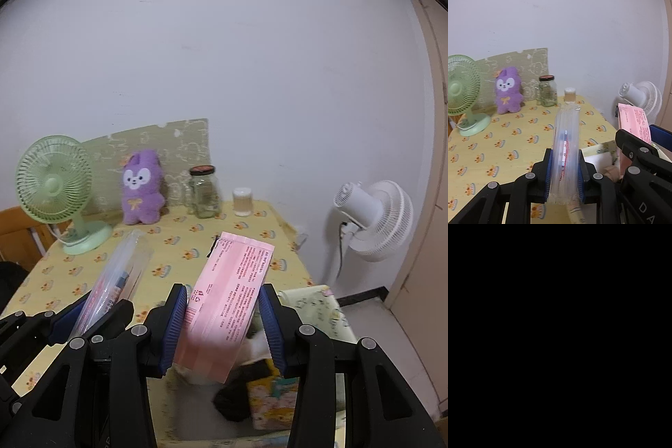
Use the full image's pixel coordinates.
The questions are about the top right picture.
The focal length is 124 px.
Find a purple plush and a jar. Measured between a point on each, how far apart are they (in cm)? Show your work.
Purple plush: pixel (508, 92), depth ≈ 50.8 cm
Jar: pixel (547, 92), depth ≈ 54.7 cm
Gap across the image ≈ 17.5 cm
Depth gap = 54.7 - 50.8 = 3.9 cm
Straight-line distance = √(gap across the image² + depth gap²) = √(17.5² + 3.9²) = 17.9 cm
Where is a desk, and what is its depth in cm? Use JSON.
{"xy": [500, 140], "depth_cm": 38.2}
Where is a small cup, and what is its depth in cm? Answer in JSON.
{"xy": [570, 95], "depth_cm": 57.9}
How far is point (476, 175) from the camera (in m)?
0.253
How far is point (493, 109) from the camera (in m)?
0.580
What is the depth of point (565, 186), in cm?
8.5
